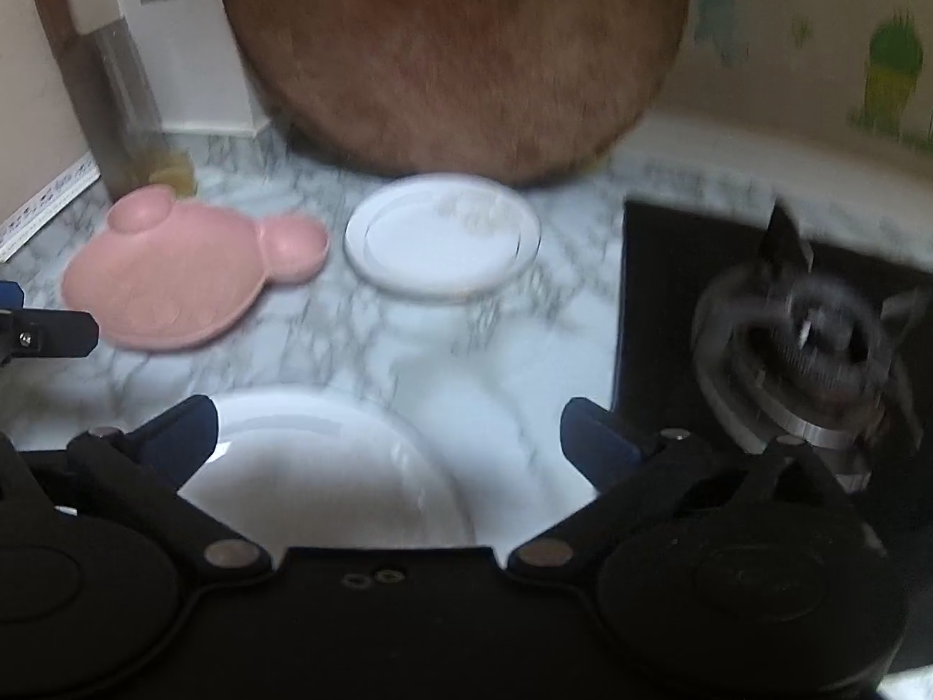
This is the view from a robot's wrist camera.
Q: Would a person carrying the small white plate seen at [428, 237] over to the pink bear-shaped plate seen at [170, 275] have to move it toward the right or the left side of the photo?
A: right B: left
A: B
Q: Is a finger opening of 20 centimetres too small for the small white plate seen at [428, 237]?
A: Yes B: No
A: B
